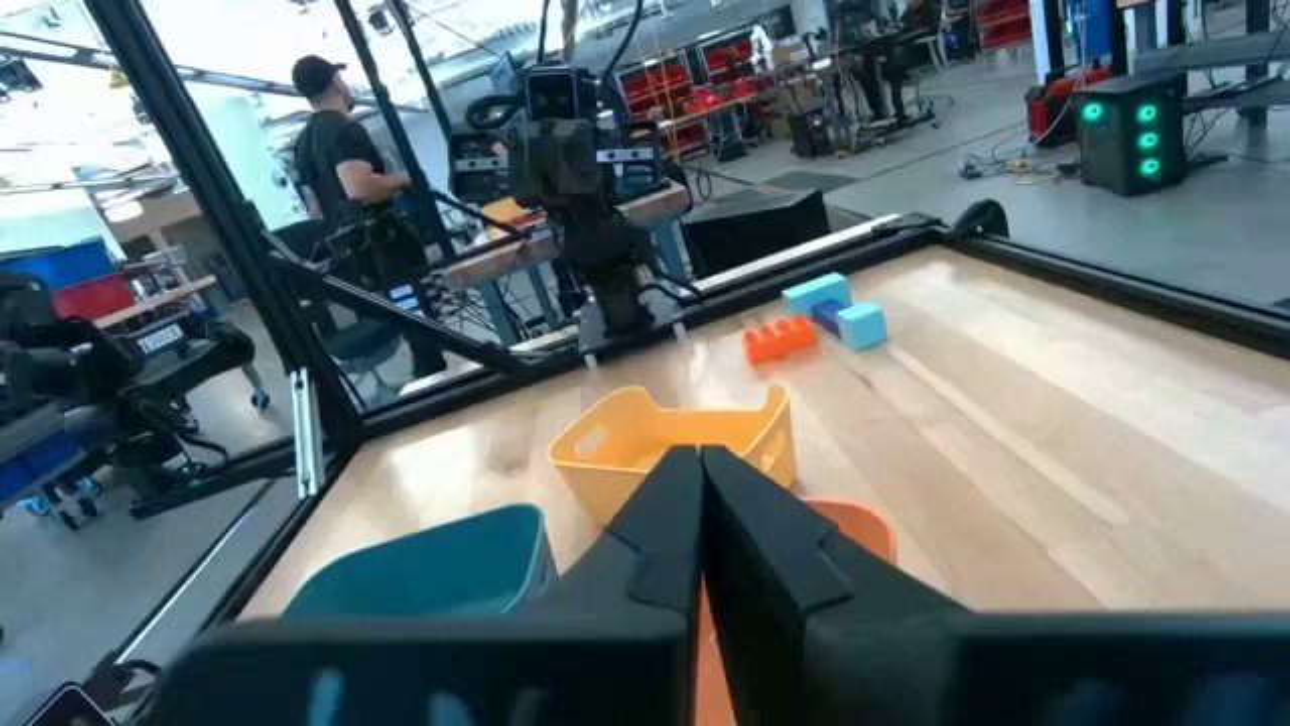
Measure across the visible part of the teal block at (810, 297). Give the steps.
Physical size ≈ 6.1 cm
Edges: (786, 304), (846, 287)
Size in pixels = √((846 − 786)² + (304 − 287)²) = 62 px
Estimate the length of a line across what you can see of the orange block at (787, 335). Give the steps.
Physical size ≈ 6.7 cm
Edges: (744, 350), (813, 327)
Size in pixels = √((813 − 744)² + (350 − 327)²) = 73 px
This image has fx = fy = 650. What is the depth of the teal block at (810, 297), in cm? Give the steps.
Distance = focal length × physical size ÷ size in pixels = 650 × 6.1 ÷ 62 = 64.0 cm
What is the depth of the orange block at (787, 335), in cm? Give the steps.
Distance = focal length × physical size ÷ size in pixels = 650 × 6.7 ÷ 73 = 59.7 cm
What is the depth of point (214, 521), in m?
3.04
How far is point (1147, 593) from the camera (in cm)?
26.1
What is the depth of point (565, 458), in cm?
44.0
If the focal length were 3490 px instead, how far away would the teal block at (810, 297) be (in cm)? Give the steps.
Distance = focal length × physical size ÷ size in pixels = 3490 × 6.1 ÷ 62 = 343.4 cm
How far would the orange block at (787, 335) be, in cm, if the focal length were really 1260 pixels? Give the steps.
Distance = focal length × physical size ÷ size in pixels = 1260 × 6.7 ÷ 73 = 115.6 cm
